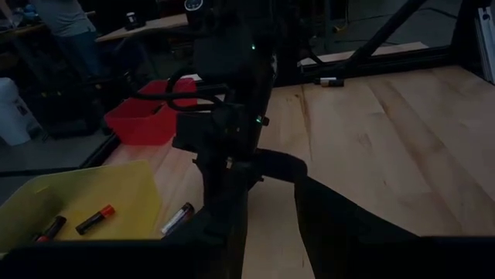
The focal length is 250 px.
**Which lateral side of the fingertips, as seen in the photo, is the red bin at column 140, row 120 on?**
left

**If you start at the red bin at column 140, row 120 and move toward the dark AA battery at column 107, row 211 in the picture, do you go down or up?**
down

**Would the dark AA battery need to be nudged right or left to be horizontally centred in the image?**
right

